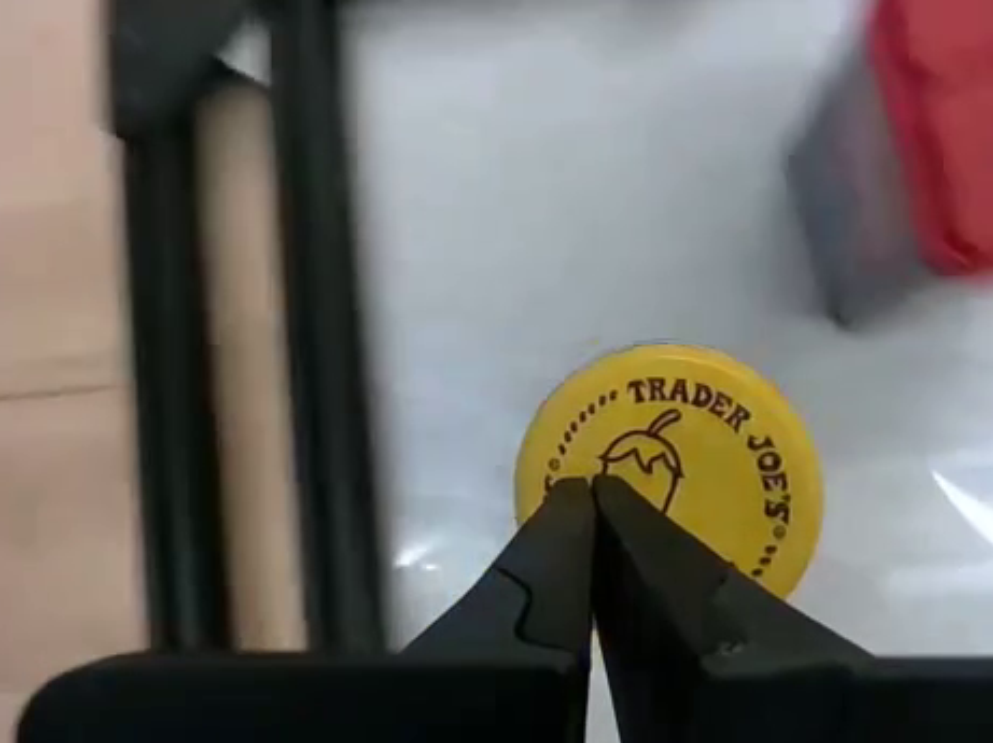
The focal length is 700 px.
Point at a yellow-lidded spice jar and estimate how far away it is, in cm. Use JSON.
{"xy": [670, 474], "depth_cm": 11.2}
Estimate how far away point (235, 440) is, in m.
0.219
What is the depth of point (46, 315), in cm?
23.3
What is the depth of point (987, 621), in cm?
19.4
